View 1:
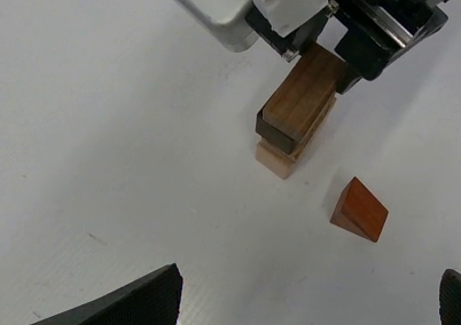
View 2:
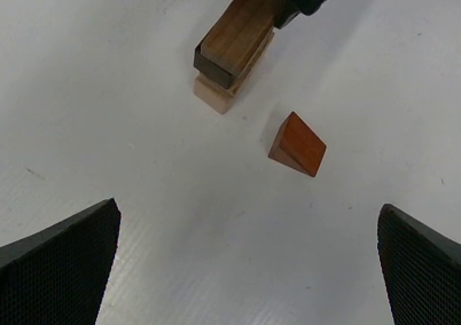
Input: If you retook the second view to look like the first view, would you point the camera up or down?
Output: up
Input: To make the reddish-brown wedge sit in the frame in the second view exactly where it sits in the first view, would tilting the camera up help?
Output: yes
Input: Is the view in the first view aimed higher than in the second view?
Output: yes
